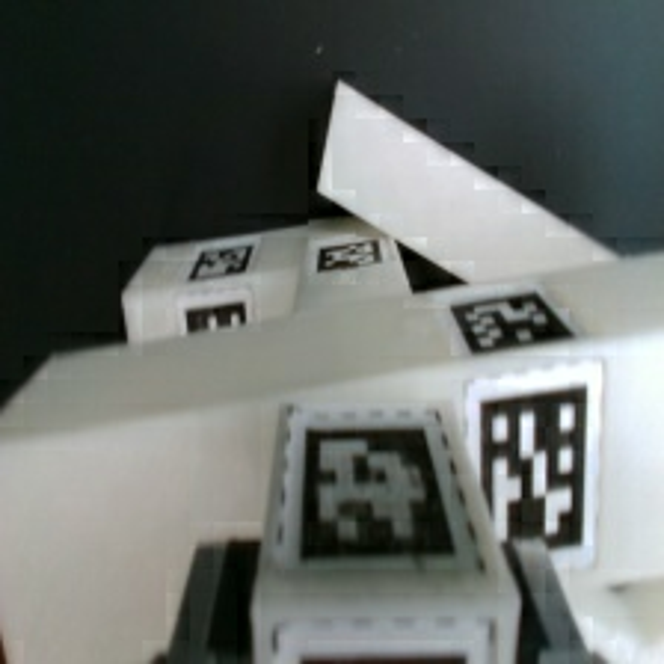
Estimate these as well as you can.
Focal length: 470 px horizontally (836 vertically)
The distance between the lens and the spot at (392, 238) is 151 mm.
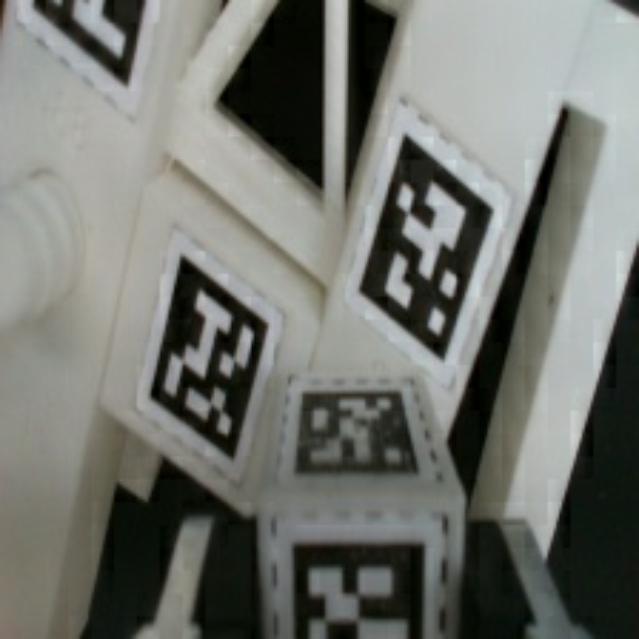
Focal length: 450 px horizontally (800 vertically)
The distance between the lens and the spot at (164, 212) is 140 mm.
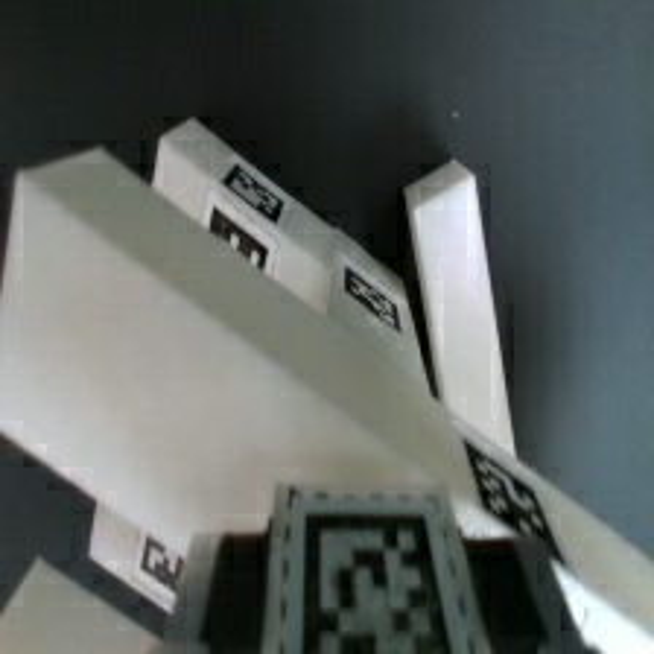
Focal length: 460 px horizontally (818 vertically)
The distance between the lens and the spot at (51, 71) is 175 mm.
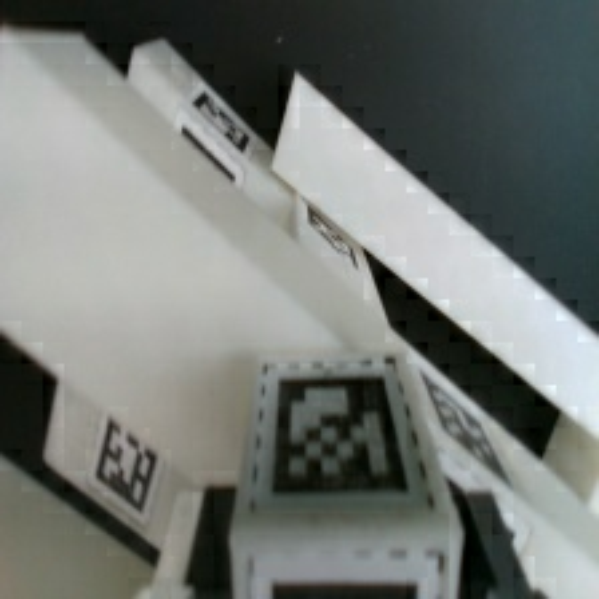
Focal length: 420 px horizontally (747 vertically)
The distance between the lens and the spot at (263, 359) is 87 mm.
